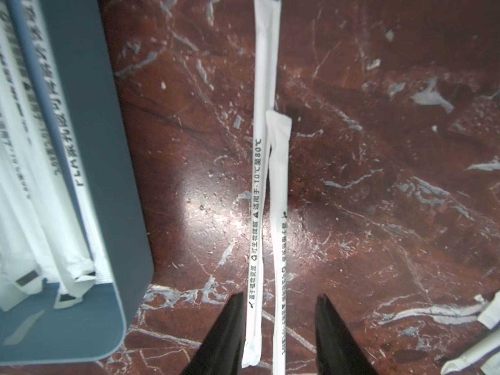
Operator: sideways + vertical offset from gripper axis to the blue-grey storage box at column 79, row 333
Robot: 11.7 cm left; 4.0 cm down.
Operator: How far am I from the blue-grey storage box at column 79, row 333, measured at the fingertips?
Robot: Around 12.4 cm.
